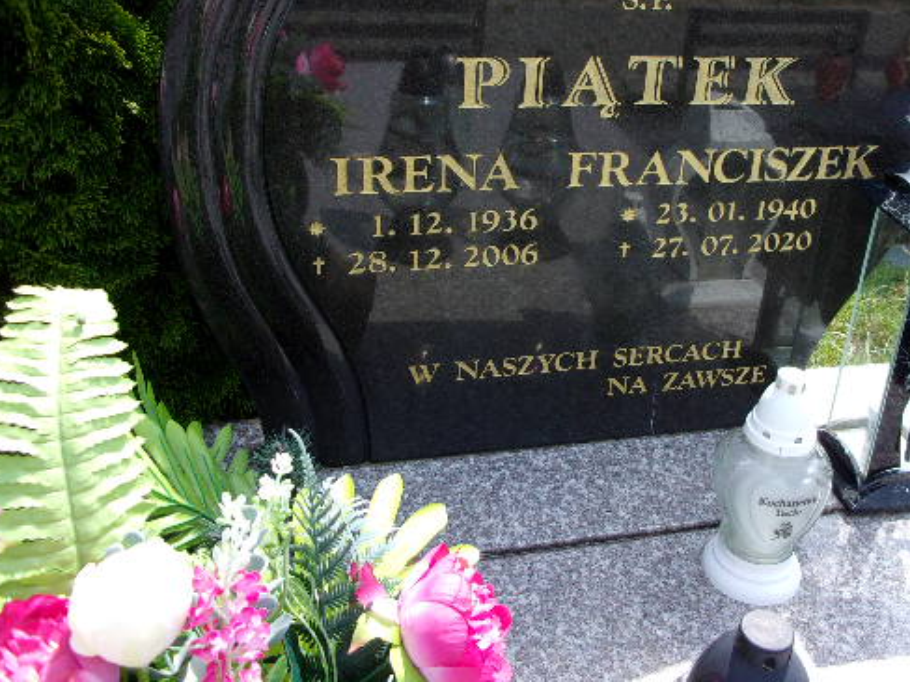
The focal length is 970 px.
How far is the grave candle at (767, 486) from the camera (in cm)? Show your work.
Edge pixels: (785, 366), (756, 606)
Real size ≈ 29.5 cm
Size in the image = √((785 - 756)² + (606 - 366)²) = 242 px
Depth = focal length × real size / size in the image = 970 × 29.5 / 242 = 118.2 cm
